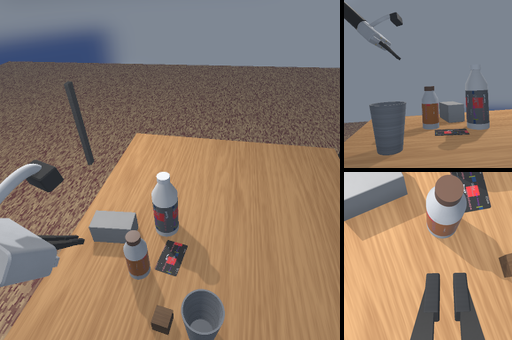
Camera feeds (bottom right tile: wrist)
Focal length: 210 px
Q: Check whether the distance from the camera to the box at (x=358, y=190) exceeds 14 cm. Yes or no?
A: Yes
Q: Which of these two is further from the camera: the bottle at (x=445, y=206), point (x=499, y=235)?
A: Point (x=499, y=235)
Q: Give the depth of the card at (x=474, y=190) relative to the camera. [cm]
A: About 34.9 cm
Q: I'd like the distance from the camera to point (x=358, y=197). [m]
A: About 0.294 m
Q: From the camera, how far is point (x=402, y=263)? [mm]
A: About 332 mm
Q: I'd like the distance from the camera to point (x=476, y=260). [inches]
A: About 13.1 in
